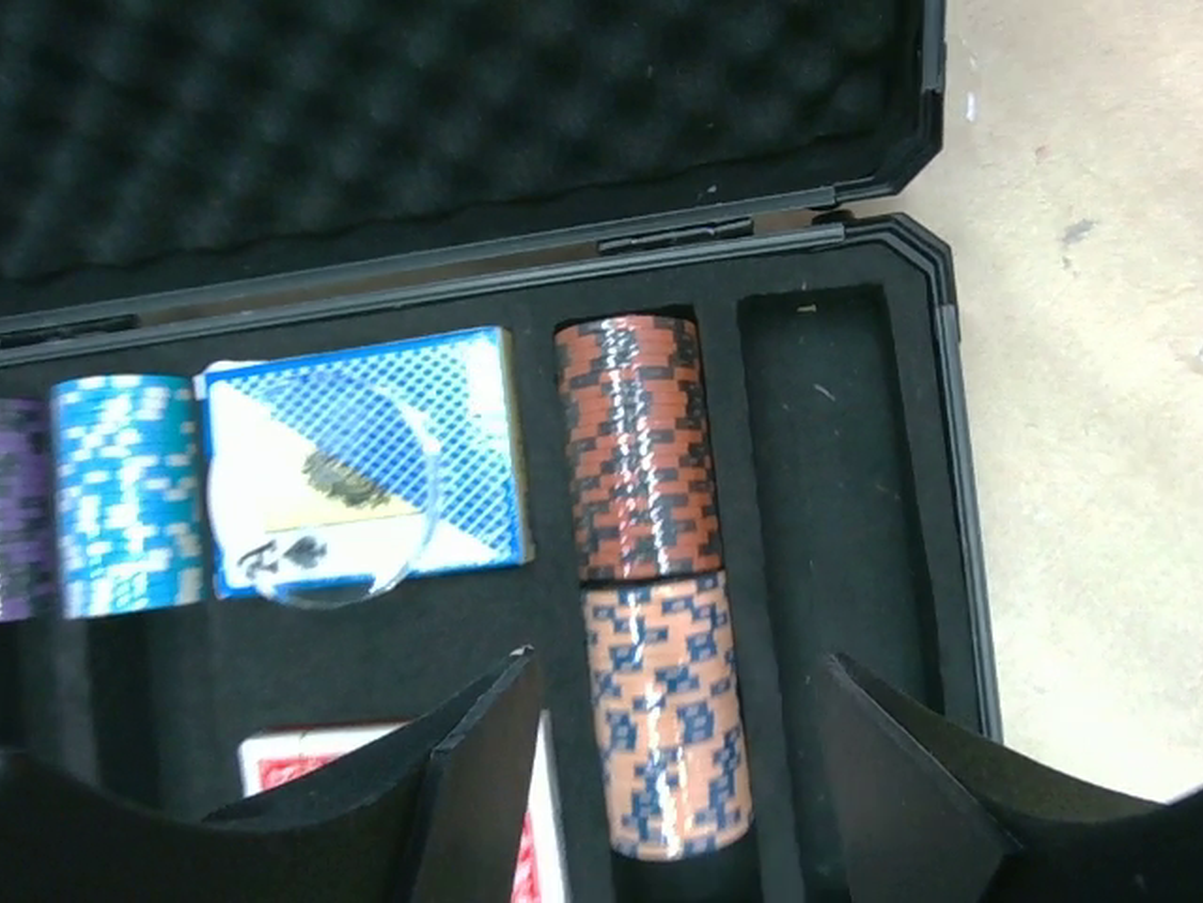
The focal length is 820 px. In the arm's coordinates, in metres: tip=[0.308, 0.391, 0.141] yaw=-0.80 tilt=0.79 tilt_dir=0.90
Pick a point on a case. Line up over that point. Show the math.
Case: pixel (215, 179)
Going straight down, the gripper lands at: (712, 614)
Gap right in the picture ≈ -0.143 m
Gap up in the picture ≈ 0.122 m
Picture right, in the arm's axes = (cos(yaw), sin(yaw)) = (cos(-0.80), sin(-0.80)) = (0.697, -0.717)
Picture up, in the arm's axes = (-sin(yaw), cos(yaw)) = (0.717, 0.697)
Move = gap right * picture right + gap up * picture up = -0.143 * (0.697, -0.717) + 0.122 * (0.717, 0.697) = (-0.012, 0.188) m
New position = tip + move = (0.308, 0.391) + (-0.012, 0.188) = (0.296, 0.579) m
Distance to move = sqrt((-0.012)^2 + 0.188^2) = 0.188 m
Already lined up (within 0.02 m)? 0.188 >= 0.02, so no
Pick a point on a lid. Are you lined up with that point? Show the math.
Lid: pixel (141, 149)
Going straight down, the gripper lands at: (712, 614)
Gap right in the picture ≈ -0.160 m
Gap up in the picture ≈ 0.128 m
Picture right, in the arm's axes = (cos(yaw), sin(yaw)) = (cos(-0.80), sin(-0.80)) = (0.697, -0.717)
Picture up, in the arm's axes = (-sin(yaw), cos(yaw)) = (0.717, 0.697)
Move = gap right * picture right + gap up * picture up = -0.160 * (0.697, -0.717) + 0.128 * (0.717, 0.697) = (-0.020, 0.204) m
New position = tip + move = (0.308, 0.391) + (-0.020, 0.204) = (0.288, 0.595) m
Distance to move = sqrt((-0.020)^2 + 0.204^2) = 0.205 m
Lined up (within 0.02 m)? 0.205 >= 0.02, so no
